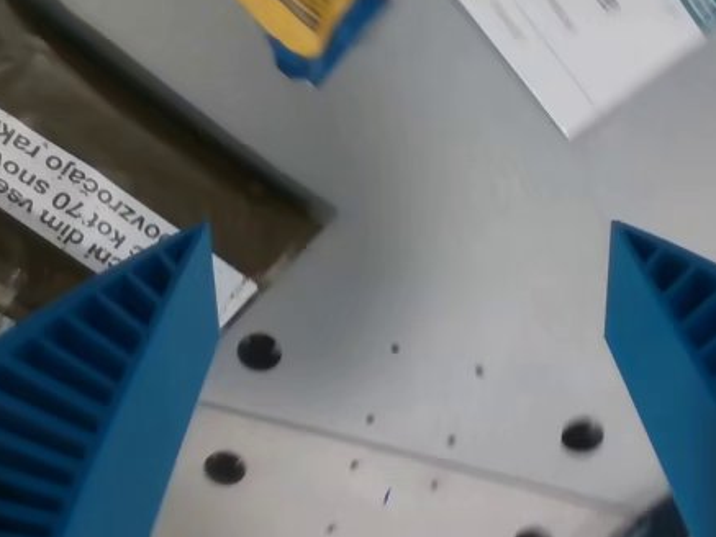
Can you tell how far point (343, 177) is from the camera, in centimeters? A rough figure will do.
About 37 cm.
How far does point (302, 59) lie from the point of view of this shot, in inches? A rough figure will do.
I'd say 13 in.
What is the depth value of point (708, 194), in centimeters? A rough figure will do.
37 cm or so.
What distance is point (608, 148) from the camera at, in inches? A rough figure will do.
Around 14 in.
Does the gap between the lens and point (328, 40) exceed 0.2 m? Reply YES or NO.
YES
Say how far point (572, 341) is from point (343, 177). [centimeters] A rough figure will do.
approx 12 cm
